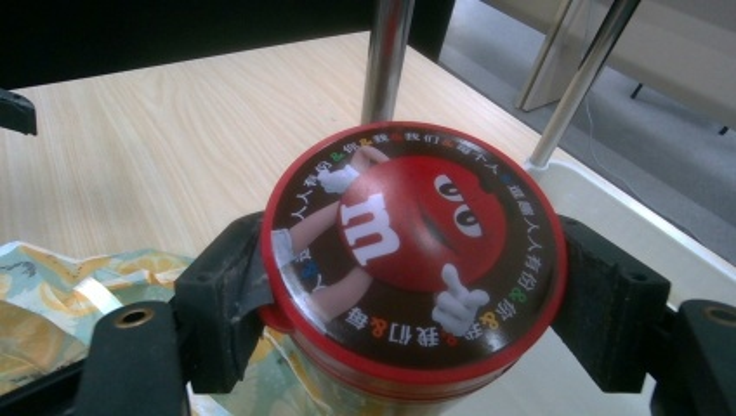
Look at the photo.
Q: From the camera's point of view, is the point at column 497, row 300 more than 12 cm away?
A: no
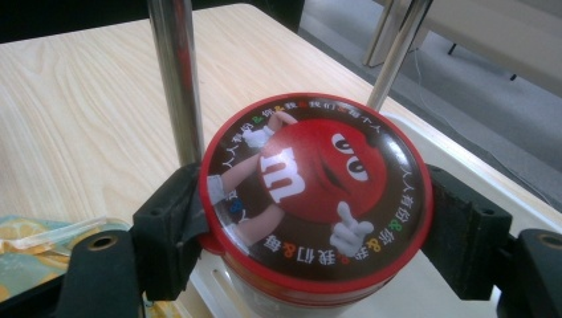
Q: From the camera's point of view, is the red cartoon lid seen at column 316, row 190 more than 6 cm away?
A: yes
